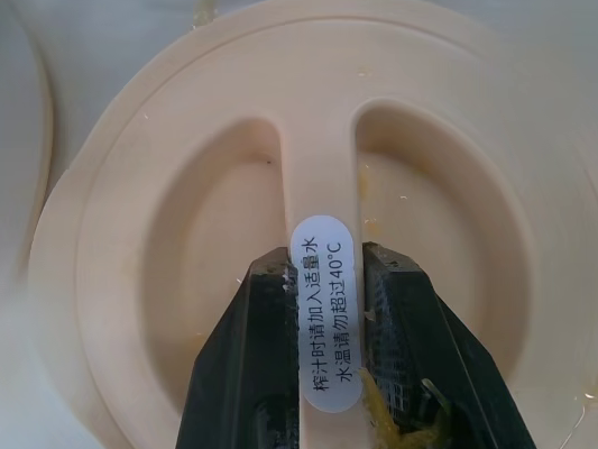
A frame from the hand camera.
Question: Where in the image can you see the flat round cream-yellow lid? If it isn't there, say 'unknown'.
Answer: [319, 223]

